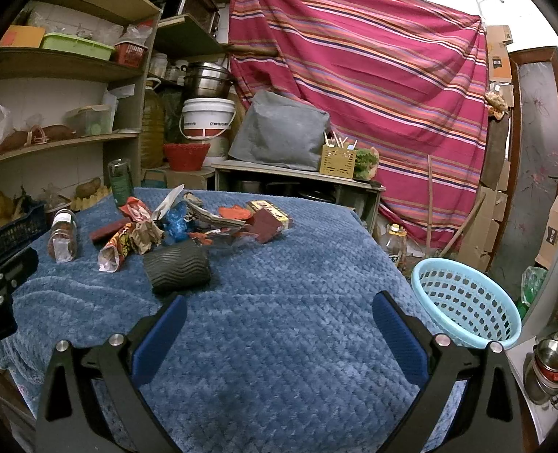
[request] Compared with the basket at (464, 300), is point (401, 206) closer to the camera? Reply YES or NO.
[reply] NO
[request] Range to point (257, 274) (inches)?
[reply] Looks like 11.7 in.
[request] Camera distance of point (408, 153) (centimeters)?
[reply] Roughly 122.0 cm from the viewpoint.
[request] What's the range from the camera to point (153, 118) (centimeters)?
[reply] About 91.6 cm from the camera.
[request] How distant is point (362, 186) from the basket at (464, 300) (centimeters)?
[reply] My estimate is 63.5 cm.
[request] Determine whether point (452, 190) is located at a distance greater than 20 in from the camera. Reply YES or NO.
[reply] YES
